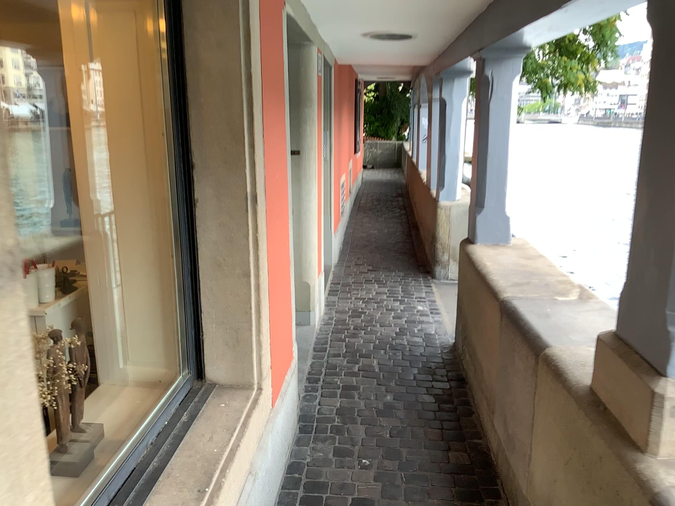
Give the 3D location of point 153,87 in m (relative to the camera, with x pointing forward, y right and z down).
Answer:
(1.87, -0.60, -0.55)

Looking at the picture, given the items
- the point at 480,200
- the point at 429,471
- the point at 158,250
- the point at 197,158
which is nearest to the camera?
the point at 197,158

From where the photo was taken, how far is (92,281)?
220 centimetres

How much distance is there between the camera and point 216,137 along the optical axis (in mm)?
1844

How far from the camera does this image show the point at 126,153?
6.43 feet

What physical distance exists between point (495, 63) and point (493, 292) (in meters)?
1.39

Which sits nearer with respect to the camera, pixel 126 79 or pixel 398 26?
pixel 126 79

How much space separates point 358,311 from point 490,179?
1672 millimetres

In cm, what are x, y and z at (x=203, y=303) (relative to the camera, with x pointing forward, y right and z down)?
(199, -46, 18)

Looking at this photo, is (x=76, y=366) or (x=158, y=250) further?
(x=158, y=250)

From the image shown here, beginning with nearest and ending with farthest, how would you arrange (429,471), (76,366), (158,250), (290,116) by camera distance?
(76,366) < (158,250) < (429,471) < (290,116)

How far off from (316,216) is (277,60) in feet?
6.72

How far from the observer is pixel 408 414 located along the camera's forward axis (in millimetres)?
2918

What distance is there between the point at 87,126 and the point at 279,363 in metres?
1.19

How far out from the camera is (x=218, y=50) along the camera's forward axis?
1.77 meters

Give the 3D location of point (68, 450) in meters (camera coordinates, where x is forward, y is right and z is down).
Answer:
(1.64, -0.77, 0.58)

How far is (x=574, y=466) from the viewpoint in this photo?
1.57 metres

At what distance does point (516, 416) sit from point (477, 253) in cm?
129

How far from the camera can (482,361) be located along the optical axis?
9.07ft

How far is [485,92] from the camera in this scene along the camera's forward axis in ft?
10.7

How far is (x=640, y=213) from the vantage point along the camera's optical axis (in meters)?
1.38

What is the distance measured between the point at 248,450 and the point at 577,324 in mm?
1289

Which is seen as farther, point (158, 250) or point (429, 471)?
point (429, 471)
